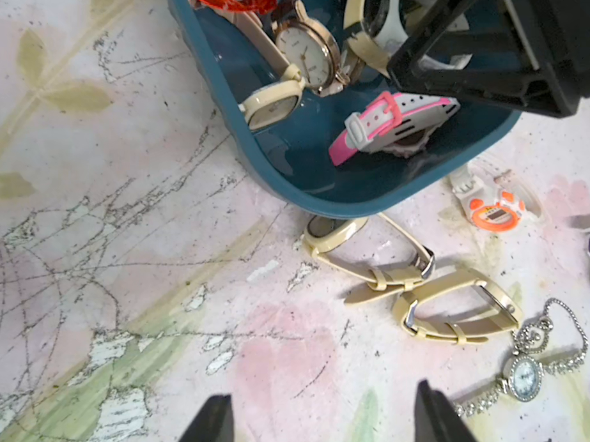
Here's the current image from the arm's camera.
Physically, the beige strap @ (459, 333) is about six centimetres in length.
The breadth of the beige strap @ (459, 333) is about four centimetres.
